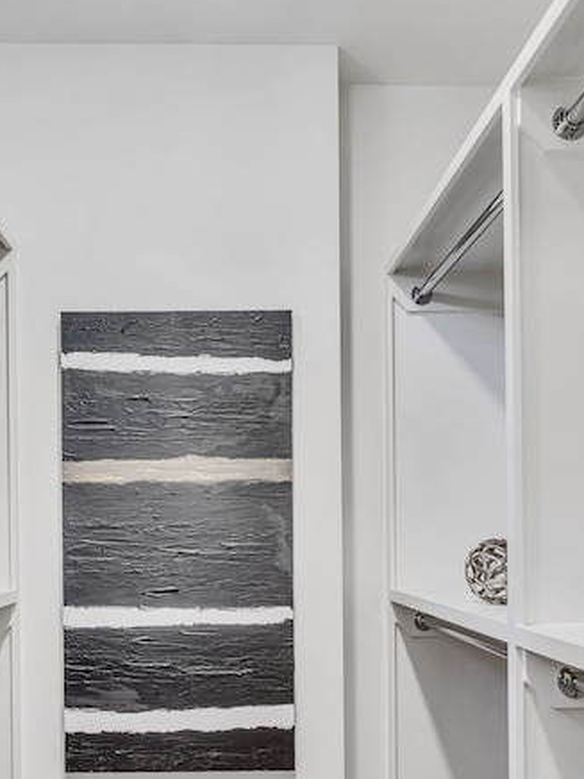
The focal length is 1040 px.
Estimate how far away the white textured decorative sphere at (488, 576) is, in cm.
277.3
